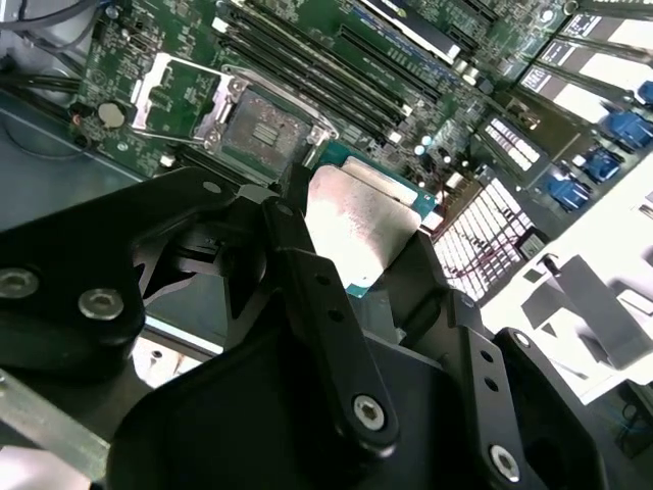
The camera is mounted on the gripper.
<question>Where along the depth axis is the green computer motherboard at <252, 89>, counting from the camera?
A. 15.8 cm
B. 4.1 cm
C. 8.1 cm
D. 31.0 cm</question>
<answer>D</answer>
